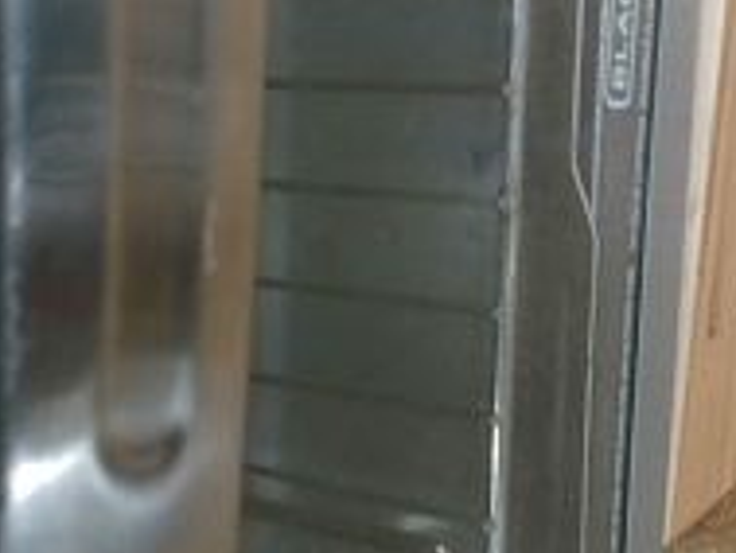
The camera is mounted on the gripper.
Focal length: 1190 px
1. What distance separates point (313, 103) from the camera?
0.210 m
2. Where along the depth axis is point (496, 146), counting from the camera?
0.193 m
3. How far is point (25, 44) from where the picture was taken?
0.075 m
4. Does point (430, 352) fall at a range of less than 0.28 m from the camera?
yes
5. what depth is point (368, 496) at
0.215 m
